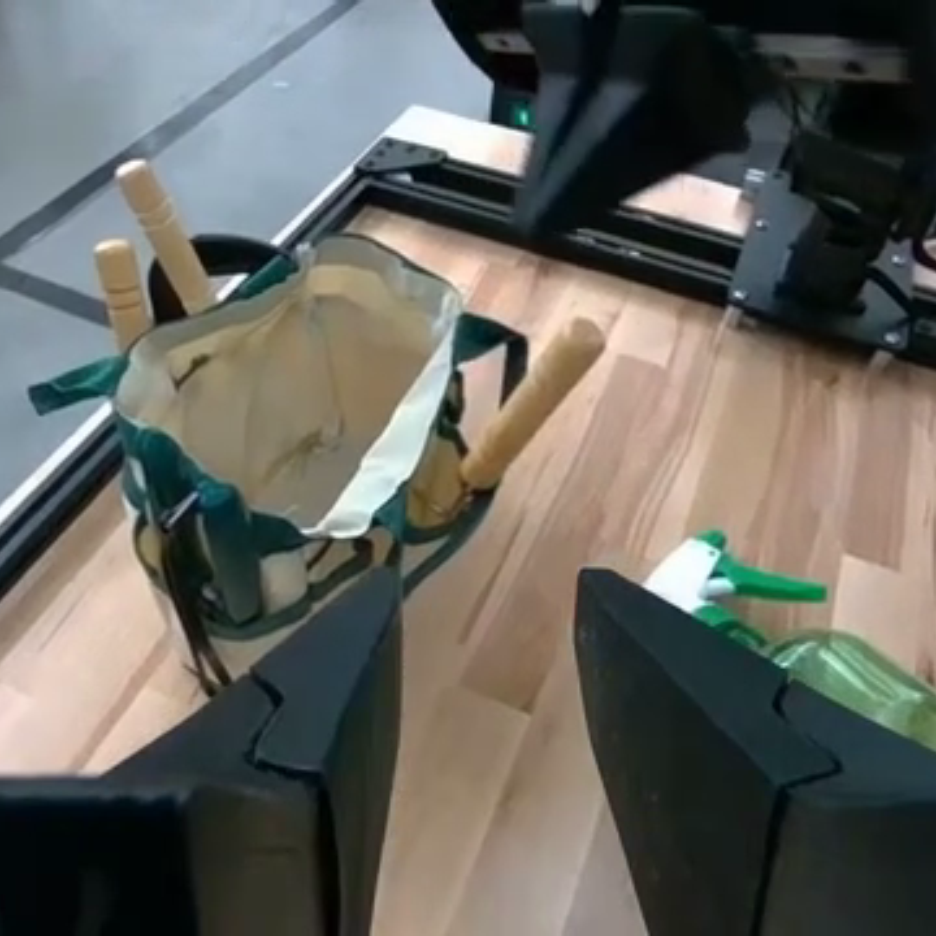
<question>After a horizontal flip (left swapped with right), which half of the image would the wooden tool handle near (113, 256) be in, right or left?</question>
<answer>right</answer>
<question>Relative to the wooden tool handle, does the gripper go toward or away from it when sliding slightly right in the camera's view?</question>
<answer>away from</answer>
